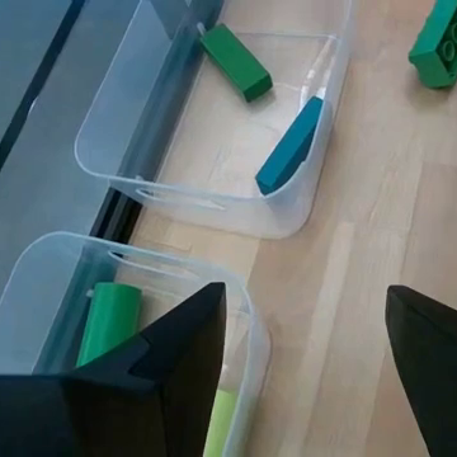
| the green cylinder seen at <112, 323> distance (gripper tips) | 18.5 centimetres |
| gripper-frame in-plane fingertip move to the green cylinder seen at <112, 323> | left by 10.3 centimetres, down by 8.7 centimetres |
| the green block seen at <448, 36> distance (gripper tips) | 25.7 centimetres |
